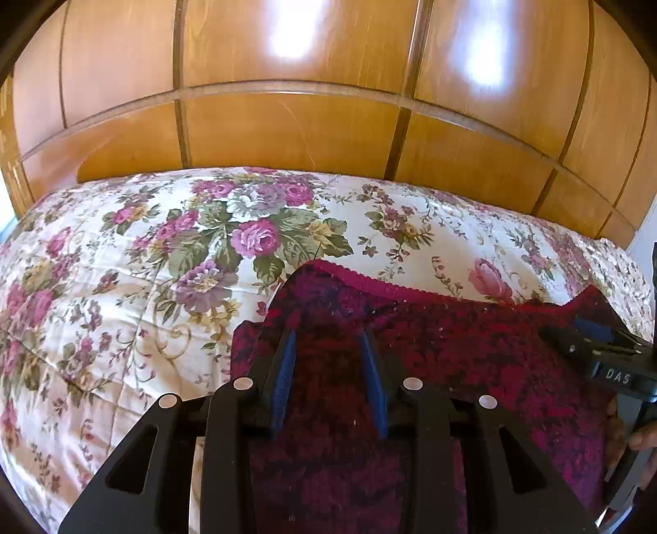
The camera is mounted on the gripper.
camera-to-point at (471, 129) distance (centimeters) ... 33.7
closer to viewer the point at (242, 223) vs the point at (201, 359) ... point at (201, 359)
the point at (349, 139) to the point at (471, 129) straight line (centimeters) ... 21.9
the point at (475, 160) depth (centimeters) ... 37.9
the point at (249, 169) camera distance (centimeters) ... 36.9
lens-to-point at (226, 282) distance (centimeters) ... 21.3
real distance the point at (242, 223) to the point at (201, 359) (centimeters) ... 15.3
